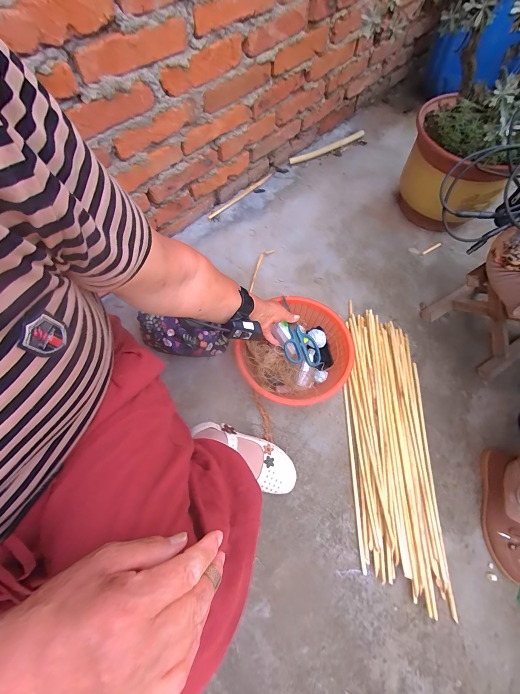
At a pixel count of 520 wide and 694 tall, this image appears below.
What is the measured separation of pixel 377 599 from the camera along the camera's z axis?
543mm

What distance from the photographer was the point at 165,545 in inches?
8.43

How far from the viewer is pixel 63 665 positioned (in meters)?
0.155

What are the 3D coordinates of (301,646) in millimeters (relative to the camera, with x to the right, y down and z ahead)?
(75, 545, 516)

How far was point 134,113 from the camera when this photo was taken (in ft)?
1.987

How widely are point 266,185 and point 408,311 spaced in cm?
65.9

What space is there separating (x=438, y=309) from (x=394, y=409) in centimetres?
34.5

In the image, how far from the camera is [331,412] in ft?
2.279

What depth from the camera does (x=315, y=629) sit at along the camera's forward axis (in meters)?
0.525

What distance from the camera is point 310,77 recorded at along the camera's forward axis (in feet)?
2.947

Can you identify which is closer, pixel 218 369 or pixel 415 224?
pixel 218 369

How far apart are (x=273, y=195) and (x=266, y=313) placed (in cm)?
64.5

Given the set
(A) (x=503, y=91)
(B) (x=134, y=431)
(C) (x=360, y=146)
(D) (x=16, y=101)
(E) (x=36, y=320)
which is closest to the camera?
(D) (x=16, y=101)

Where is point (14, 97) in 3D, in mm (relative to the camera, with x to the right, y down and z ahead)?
(-132, -134, 152)

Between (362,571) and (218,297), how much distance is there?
59.5 centimetres

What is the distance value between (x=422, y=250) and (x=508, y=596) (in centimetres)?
87.7

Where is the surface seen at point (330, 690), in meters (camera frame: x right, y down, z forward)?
(0.123, 0.597, 0.493)

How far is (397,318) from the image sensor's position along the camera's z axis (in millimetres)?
811

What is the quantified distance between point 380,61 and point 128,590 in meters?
1.689

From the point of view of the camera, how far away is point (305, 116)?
3.291 ft

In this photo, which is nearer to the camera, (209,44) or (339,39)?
(209,44)

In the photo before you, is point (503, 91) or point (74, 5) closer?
point (74, 5)

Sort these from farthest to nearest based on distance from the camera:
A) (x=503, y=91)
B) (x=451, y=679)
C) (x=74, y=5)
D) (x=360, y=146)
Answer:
(x=360, y=146), (x=503, y=91), (x=451, y=679), (x=74, y=5)
